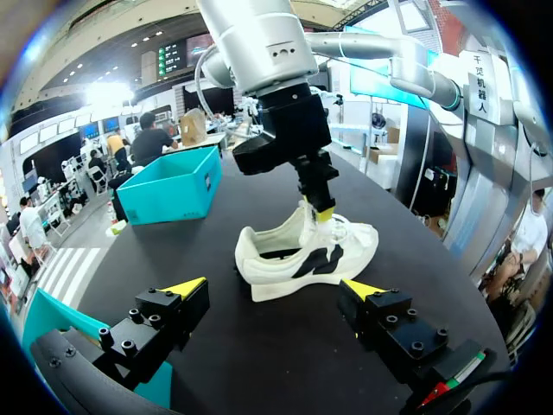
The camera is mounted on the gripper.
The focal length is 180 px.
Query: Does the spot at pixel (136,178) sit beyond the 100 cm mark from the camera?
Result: no
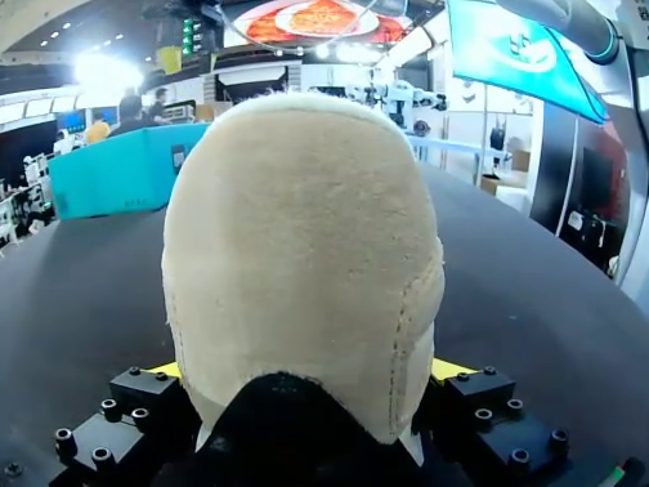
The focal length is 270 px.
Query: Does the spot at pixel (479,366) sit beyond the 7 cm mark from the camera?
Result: yes
